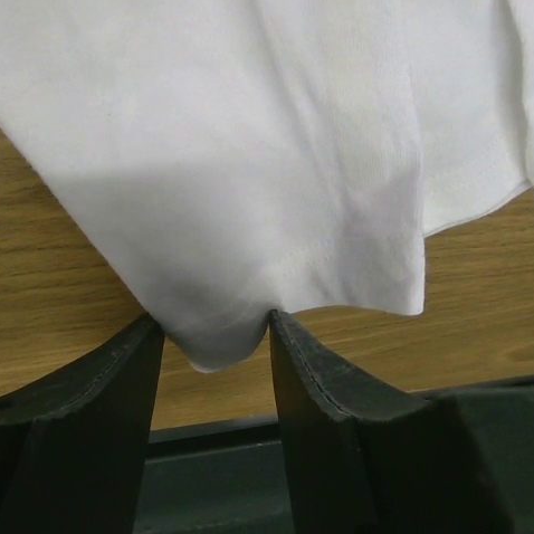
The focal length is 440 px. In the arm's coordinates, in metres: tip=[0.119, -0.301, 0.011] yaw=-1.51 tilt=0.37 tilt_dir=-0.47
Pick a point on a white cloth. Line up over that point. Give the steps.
White cloth: pixel (259, 154)
Spot straight below the gripper: (215, 319)
Gap right in the image ≈ 0.014 m
Gap up in the image ≈ 0.057 m
Image right, in the arm's axes = (cos(yaw), sin(yaw)) = (cos(-1.51), sin(-1.51)) = (0.061, -0.998)
Image up, in the arm's axes = (-sin(yaw), cos(yaw)) = (0.998, 0.061)
Move = gap right × image right + gap up × image up = 0.014 × (0.061, -0.998) + 0.057 × (0.998, 0.061) = (0.058, -0.010) m
Goal = tip + move = (0.119, -0.301) + (0.058, -0.010) = (0.177, -0.311) m
Length of the move = √(0.058² + (-0.010)²) = 0.059 m
Lined up already (within 0.02 m)? 0.059 ≥ 0.02, so no
